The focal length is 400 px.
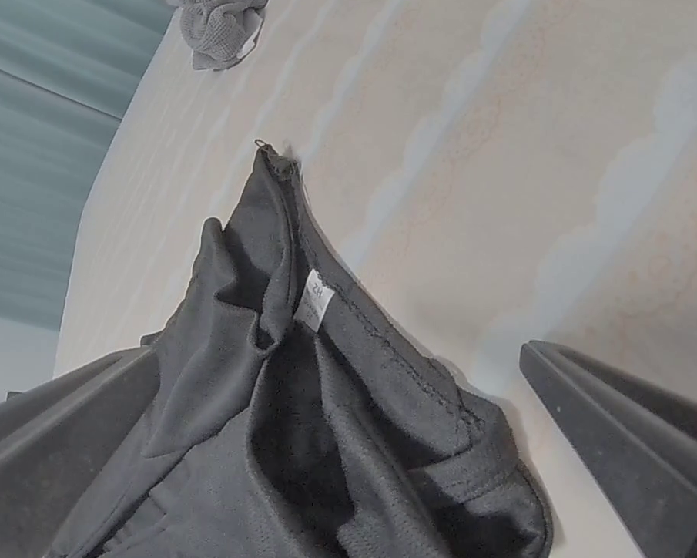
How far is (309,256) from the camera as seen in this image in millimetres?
188

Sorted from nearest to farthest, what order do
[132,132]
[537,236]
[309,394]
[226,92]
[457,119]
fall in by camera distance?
[537,236] < [457,119] < [309,394] < [226,92] < [132,132]

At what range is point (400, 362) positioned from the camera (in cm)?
14.0

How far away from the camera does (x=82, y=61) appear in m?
1.208

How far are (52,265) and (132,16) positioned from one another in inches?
56.98

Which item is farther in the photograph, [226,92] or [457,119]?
[226,92]

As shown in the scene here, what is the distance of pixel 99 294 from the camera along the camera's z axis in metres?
0.607

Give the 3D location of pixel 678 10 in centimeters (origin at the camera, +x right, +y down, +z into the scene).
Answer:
(9.6, -6.7, 7.6)

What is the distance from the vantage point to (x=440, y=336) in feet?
0.433

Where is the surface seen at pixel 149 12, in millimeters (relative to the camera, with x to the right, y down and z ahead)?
(-768, -961, 1171)

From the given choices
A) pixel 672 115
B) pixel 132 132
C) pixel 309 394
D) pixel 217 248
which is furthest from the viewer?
pixel 132 132

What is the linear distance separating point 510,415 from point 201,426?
171mm

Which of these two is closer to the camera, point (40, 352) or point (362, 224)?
point (362, 224)

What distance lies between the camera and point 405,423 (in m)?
0.131

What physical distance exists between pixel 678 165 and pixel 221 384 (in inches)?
8.03

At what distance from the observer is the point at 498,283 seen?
0.387ft

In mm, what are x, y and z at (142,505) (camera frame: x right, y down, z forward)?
(-145, 176, 271)

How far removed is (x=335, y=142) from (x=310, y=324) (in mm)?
89

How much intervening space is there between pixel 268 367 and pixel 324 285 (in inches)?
1.65

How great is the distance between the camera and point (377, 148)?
16.8 cm

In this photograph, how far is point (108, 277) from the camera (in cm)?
57.5

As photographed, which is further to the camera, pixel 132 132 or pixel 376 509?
pixel 132 132

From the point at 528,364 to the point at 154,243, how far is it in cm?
40.2
